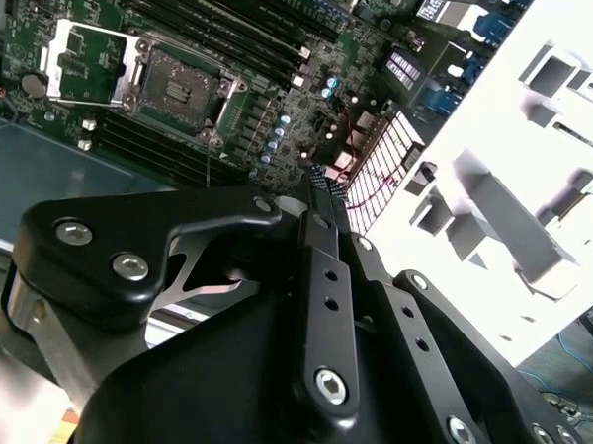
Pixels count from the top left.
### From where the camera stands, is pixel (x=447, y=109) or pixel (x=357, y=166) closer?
pixel (x=447, y=109)

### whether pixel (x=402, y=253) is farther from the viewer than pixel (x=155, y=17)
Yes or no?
Yes.

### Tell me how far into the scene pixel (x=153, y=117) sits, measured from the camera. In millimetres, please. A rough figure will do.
343

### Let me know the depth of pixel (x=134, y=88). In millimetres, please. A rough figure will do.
325

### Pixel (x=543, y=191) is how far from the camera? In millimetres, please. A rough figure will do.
391

